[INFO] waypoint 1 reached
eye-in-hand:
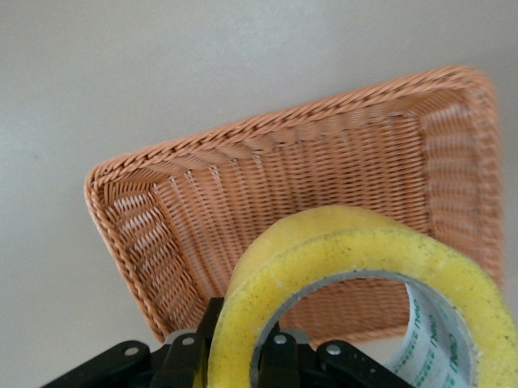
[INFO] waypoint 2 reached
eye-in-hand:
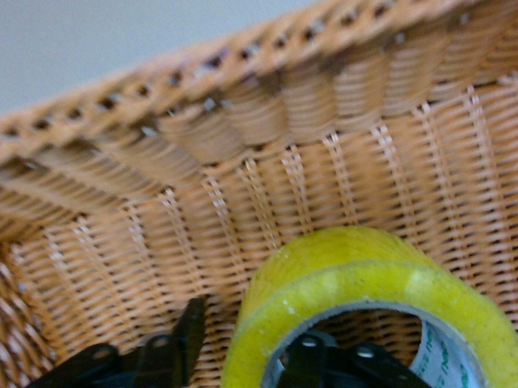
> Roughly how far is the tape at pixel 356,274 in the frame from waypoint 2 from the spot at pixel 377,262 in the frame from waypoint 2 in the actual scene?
About 8 mm
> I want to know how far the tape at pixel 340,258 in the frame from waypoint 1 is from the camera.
About 104 mm
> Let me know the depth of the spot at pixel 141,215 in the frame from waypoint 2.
About 155 mm
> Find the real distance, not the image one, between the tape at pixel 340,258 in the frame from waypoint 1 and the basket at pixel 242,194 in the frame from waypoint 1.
About 229 mm
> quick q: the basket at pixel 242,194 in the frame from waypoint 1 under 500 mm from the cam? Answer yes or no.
Yes
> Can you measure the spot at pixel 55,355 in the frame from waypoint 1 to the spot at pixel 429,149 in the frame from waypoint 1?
About 537 mm
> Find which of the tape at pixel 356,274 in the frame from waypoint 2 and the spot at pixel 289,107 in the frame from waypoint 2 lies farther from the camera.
The spot at pixel 289,107 in the frame from waypoint 2
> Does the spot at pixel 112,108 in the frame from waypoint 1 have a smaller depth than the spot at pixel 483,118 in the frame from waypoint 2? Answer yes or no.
No
